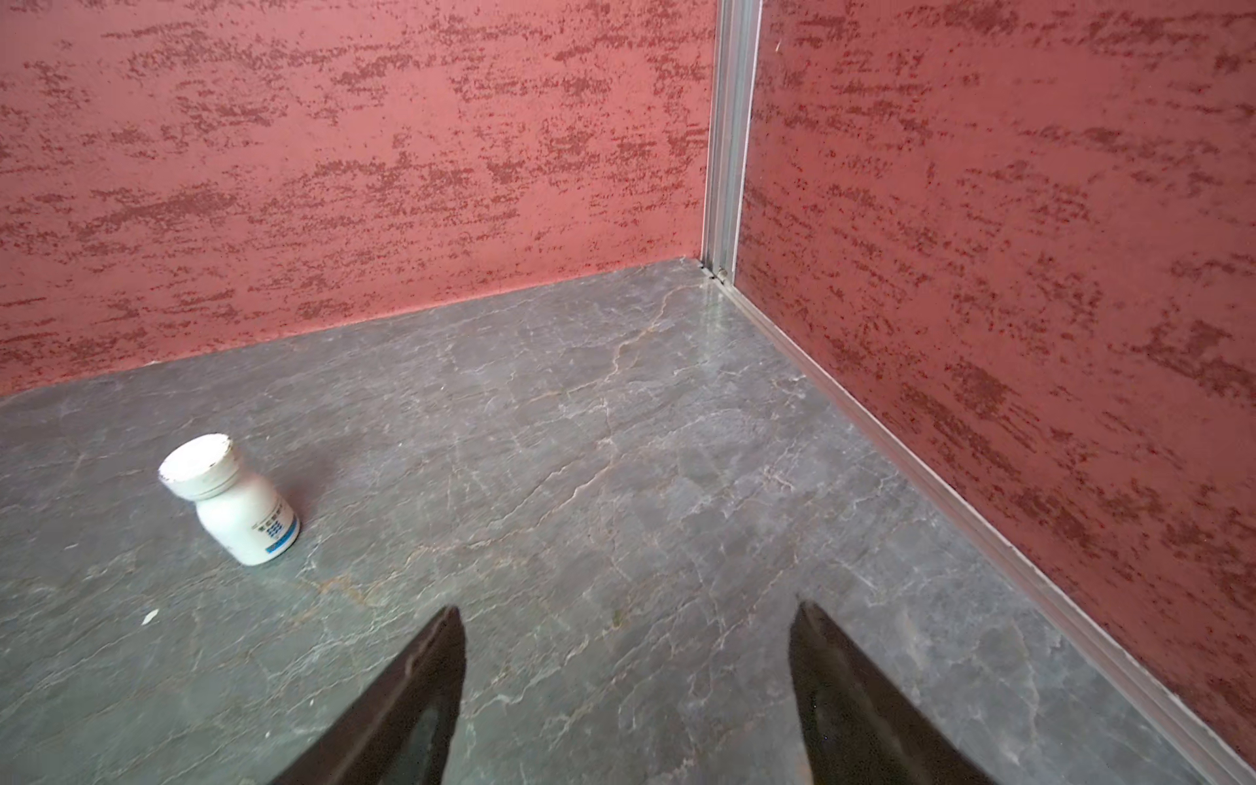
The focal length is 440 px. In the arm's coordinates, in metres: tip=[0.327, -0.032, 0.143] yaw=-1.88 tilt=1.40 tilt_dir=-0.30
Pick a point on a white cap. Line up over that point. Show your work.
White cap: pixel (198, 470)
Going straight down, the gripper lands: below the image
Gap right in the image: about -0.218 m
Gap up in the image: about 0.111 m
Image right, in the arm's axes = (cos(yaw), sin(yaw)) = (cos(-1.88), sin(-1.88)) = (-0.304, -0.953)
Image up, in the arm's axes = (-sin(yaw), cos(yaw)) = (0.953, -0.304)
Move = gap right * image right + gap up * image up = -0.218 * (-0.304, -0.953) + 0.111 * (0.953, -0.304) = (0.172, 0.174) m
New position = tip + move = (0.327, -0.032) + (0.172, 0.174) = (0.499, 0.142) m
Length of the move = sqrt(0.172^2 + 0.174^2) = 0.245 m
Already lined up (within 0.02 m)? 0.245 >= 0.02, so no
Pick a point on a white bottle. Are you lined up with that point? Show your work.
White bottle: pixel (246, 513)
Going straight down, the gripper lands: below the image
Gap right in the image: about -0.215 m
Gap up in the image: about 0.113 m
Image right, in the arm's axes = (cos(yaw), sin(yaw)) = (cos(-1.88), sin(-1.88)) = (-0.304, -0.953)
Image up, in the arm's axes = (-sin(yaw), cos(yaw)) = (0.953, -0.304)
Move = gap right * image right + gap up * image up = -0.215 * (-0.304, -0.953) + 0.113 * (0.953, -0.304) = (0.173, 0.171) m
New position = tip + move = (0.327, -0.032) + (0.173, 0.171) = (0.500, 0.139) m
Length of the move = sqrt(0.173^2 + 0.171^2) = 0.243 m
Lined up (within 0.02 m)? 0.243 >= 0.02, so no
